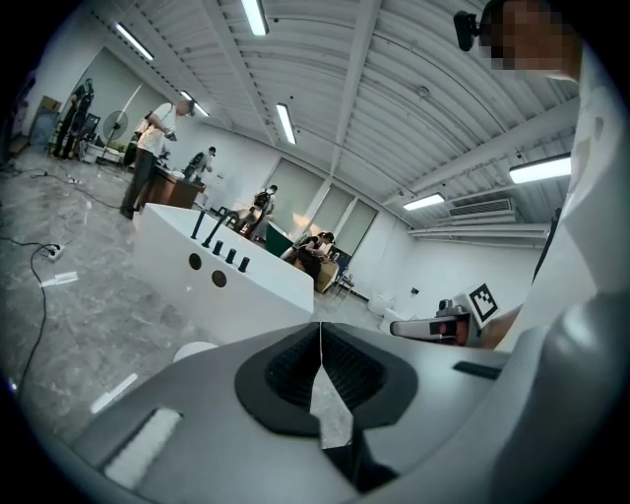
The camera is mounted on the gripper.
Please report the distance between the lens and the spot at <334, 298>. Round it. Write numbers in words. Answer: three hundred eight centimetres
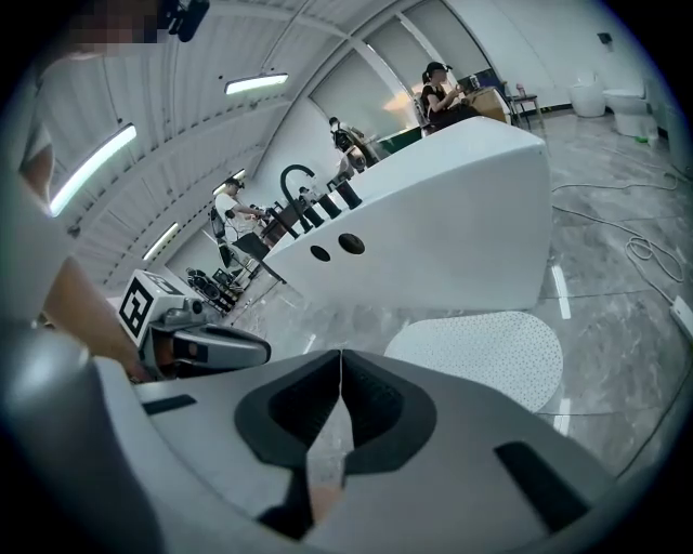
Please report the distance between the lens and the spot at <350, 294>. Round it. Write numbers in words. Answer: ninety-seven centimetres
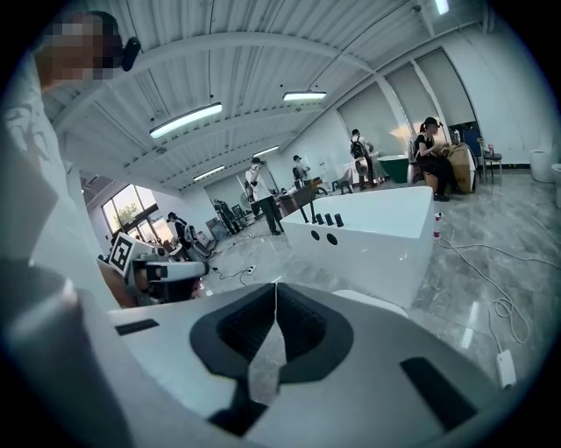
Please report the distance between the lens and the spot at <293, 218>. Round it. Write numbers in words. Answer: one hundred sixty-three centimetres
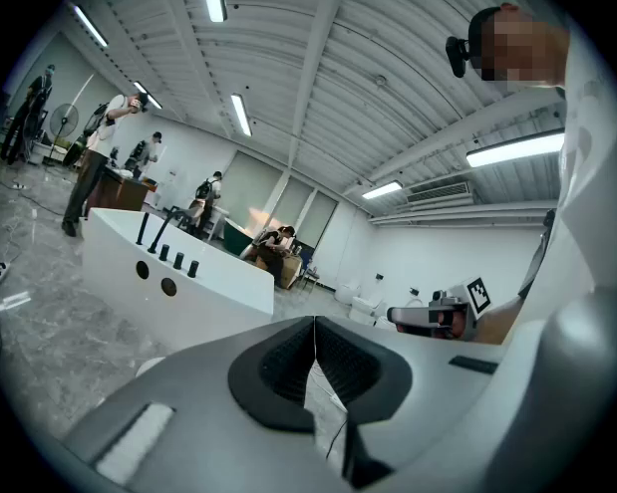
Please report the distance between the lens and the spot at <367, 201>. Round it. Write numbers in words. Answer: four hundred sixteen centimetres
